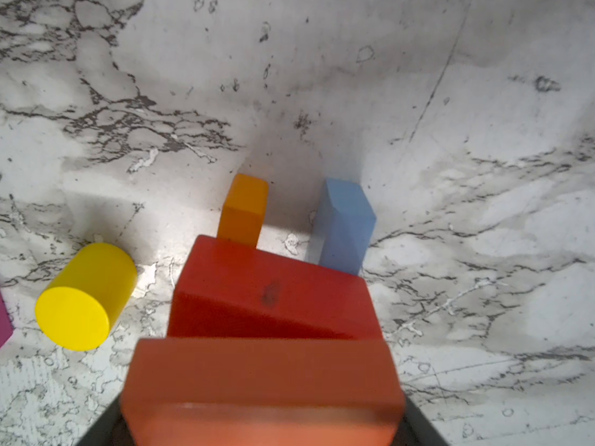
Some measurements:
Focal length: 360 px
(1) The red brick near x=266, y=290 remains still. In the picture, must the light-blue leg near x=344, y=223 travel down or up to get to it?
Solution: Down.
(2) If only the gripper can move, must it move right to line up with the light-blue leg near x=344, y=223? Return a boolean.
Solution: True
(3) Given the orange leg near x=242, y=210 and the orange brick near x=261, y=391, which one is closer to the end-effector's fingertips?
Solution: The orange brick.
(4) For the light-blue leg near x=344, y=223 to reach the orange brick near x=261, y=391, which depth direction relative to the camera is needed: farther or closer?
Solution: Closer.
